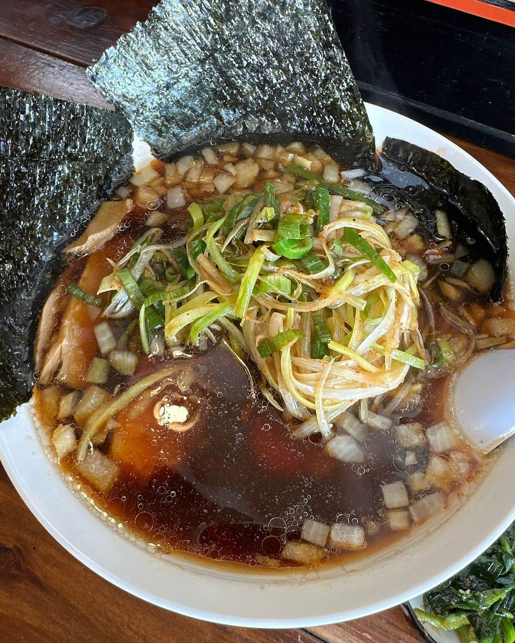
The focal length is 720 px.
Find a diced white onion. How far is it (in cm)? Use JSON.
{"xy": [303, 553], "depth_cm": 25.5}
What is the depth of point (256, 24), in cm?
30.5
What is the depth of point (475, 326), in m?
0.288
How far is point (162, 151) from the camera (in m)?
0.331
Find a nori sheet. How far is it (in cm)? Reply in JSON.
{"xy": [459, 201], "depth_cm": 30.3}
